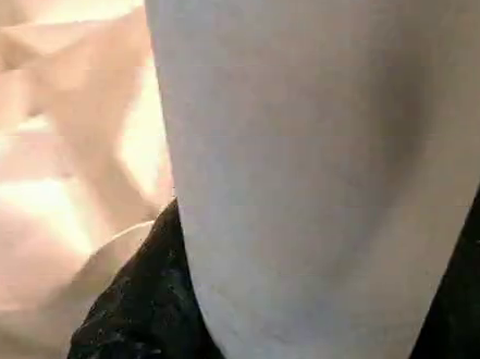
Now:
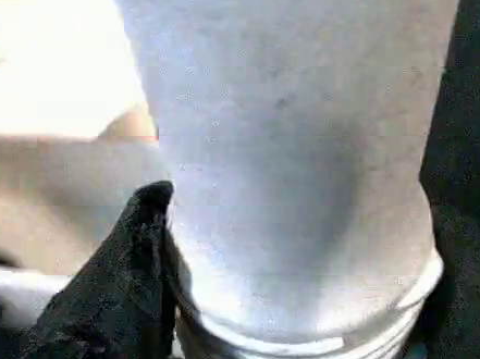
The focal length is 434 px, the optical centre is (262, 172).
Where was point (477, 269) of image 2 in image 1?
on the gripper
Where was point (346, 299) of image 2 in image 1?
out of view
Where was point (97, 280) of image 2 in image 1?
on the gripper
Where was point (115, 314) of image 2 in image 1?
on the gripper
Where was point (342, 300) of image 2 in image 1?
out of view
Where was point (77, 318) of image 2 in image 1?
on the gripper
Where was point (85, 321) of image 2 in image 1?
on the gripper
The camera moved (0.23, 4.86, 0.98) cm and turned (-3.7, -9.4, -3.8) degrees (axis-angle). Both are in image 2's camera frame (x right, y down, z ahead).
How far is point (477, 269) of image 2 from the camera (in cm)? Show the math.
Match in image 1: it moves with the camera, so can't triangulate
Estimated depth ≈ 6.9 cm
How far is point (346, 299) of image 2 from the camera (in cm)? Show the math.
Match in image 1: out of view, so can't triangulate
Estimated depth ≈ 7.0 cm
